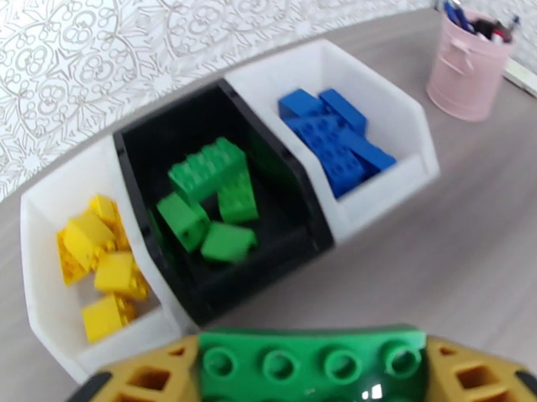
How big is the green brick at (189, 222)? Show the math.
True size ≈ 4.8 cm
Edges: (169, 195), (202, 240)
Size in the image = √((202 − 169)² + (240 − 195)²) = 56 px
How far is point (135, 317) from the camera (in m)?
0.23
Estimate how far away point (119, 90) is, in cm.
38.5
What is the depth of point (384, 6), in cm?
54.4
